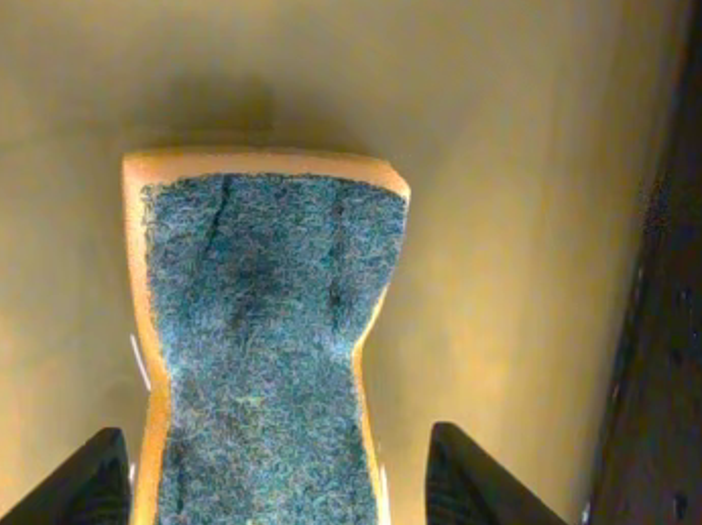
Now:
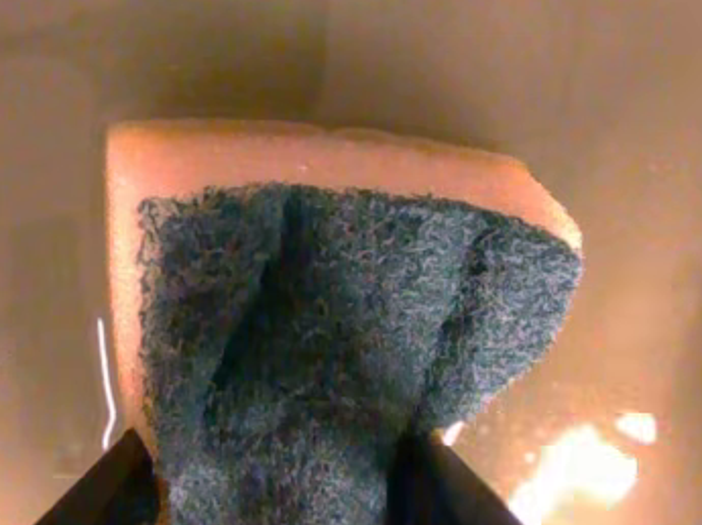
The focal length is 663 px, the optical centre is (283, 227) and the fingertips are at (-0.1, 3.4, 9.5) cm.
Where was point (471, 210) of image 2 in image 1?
[331, 178]
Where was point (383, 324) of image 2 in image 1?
[287, 249]
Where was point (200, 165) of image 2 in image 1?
[177, 168]
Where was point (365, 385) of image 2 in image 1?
[279, 288]
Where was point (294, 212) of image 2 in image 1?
[228, 186]
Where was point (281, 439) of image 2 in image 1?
[232, 328]
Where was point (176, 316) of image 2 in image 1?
[165, 250]
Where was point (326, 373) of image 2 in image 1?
[255, 282]
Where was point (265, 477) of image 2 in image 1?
[225, 357]
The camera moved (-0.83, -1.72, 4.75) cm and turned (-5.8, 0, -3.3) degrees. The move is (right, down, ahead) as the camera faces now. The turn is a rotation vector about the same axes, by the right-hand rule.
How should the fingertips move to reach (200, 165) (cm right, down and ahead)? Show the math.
Same point in image 1: (177, 168)
Lens distortion: small
Without the rotation = (177, 168) rotated by (5.8, 0, 3.3) degrees = (181, 93)
Parallax in y = 93 - 165 = -72 px
Pixels from centre = 93 - 227 = -134 px
Depth = (focal length * move down - pixels from centre * move ahead) / parallax = (663 * (-1.72) - (-134) * 4.75) / (-72) = (-1140.36 - (-636.5)) / (-72) = -503.86 / (-72) = 7.0 cm
Right of the camera = (x - centre x) * depth / focal length = (200 - 283) * 7.0 / 663 = -0.9 cm
Down from the camera = (y - centre y) * depth / focal length = (165 - 227) * 7.0 / 663 = -0.7 cm
Offset = (right, down, depth) - fingertips = (-0.9, -0.7, 7.0) - (-0.1, 3.4, 9.5) = (-0.8, -4.1, -2.5) cm
Between the fingers? no
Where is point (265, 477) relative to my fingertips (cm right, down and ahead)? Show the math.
Same point in image 1: (225, 357)
Lens distortion: small
Without the rotation = (225, 357) rotated by (5.8, 0, 3.3) degrees = (220, 285)
Parallax in y = 285 - 477 = -192 px
Pixels from centre = 285 - 227 = 58 px
Depth = (focal length * move down - pixels from centre * move ahead) / parallax = (663 * (-1.72) - 58 * 4.75) / (-192) = (-1140.36 - 275.5) / (-192) = -1415.86 / (-192) = 7.4 cm
Right of the camera = (x - centre x) * depth / focal length = (265 - 283) * 7.4 / 663 = -0.2 cm
Down from the camera = (y - centre y) * depth / focal length = (477 - 227) * 7.4 / 663 = 2.8 cm
Offset = (right, down, depth) - fingertips = (-0.2, 2.8, 7.4) - (-0.1, 3.4, 9.5) = (-0.1, -0.6, -2.1) cm
Between the fingers? maybe
